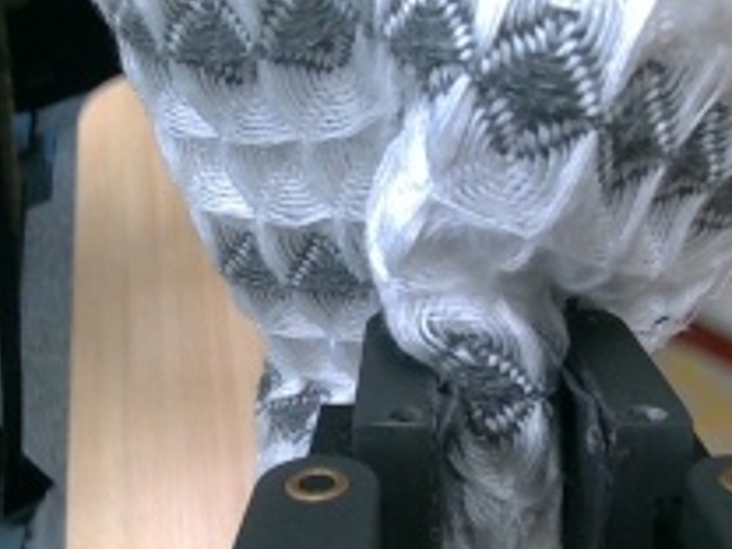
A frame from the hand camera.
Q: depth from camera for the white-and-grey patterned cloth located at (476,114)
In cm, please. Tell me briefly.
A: Maybe 7.2 cm.
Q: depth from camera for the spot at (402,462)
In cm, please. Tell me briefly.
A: Maybe 7.6 cm.
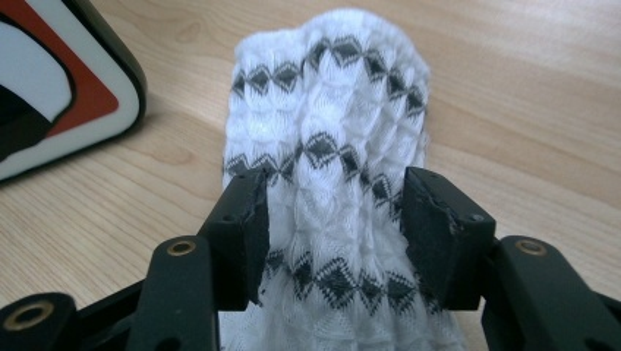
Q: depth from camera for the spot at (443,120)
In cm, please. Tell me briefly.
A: Maybe 12.9 cm.
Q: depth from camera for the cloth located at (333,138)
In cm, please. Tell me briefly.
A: Maybe 9.3 cm.
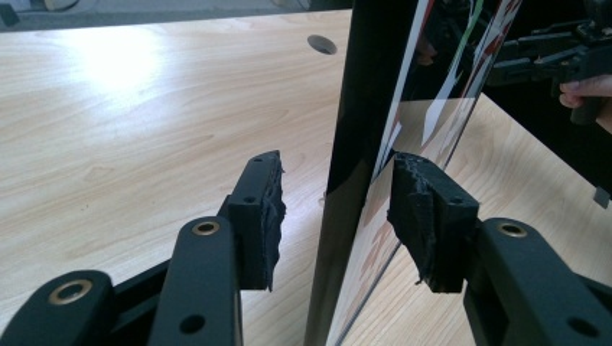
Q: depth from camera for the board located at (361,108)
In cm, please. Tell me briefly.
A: Maybe 7.9 cm.
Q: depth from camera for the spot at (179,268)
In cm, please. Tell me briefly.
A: Maybe 6.1 cm.
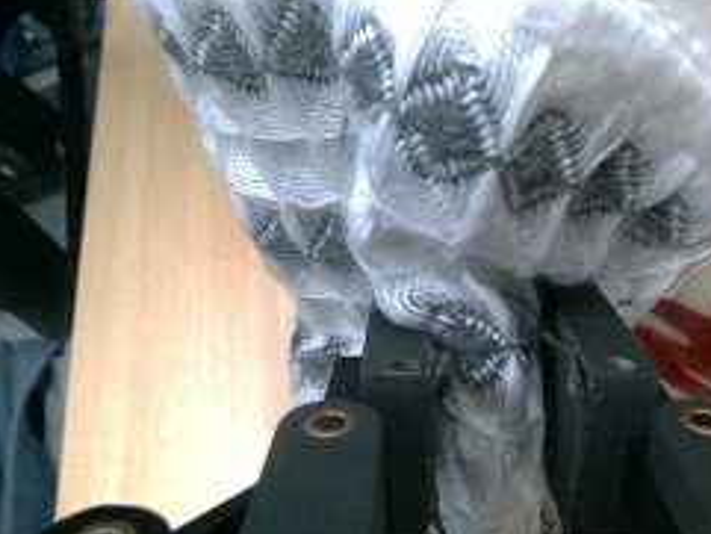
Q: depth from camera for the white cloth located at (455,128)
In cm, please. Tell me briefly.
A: Maybe 6.8 cm.
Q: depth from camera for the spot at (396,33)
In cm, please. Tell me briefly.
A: Maybe 6.7 cm.
